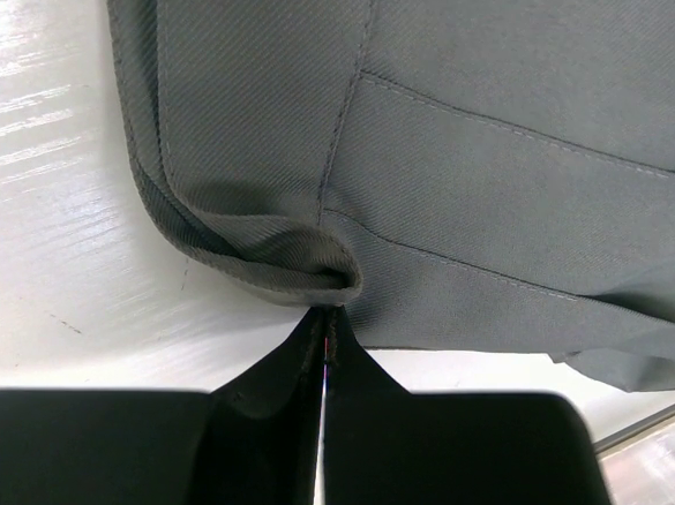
Q1. Please give distance of the table @ (68,208) from the spot @ (657,421). Use a full sentence.
A1. The vector from the table @ (68,208) to the spot @ (657,421) has a length of 43.3 centimetres.

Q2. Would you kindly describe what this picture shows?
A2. A black two-fingered gripper is at the edge of a piece of grey stitched fabric lying on a shiny white surface.

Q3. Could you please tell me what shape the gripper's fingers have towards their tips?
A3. Tapered, narrowing to a point

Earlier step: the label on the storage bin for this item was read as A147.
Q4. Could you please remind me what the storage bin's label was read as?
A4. The storage bin's label was read as A147.

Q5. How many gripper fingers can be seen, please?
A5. Two gripper fingers can be seen.

Q6. Is the point at (25,46) nearer to the camera than the point at (305,235), or the other way round? Use a full sentence.
A6. Looking at the point at (305,235) and the point at (25,46), what sits nearer the lens is the point at (25,46).

Q7. Is the spot @ (657,421) or the point at (39,340) the nearer one? Use a full sentence.
A7. The spot @ (657,421) and the point at (39,340) differ in depth, and the closer of them is the point at (39,340).

Q8. How far from the camera would you say the table @ (68,208) is? Use a full sentence.
A8. As far as I can tell, the table @ (68,208) is 10.4 centimetres from the camera.

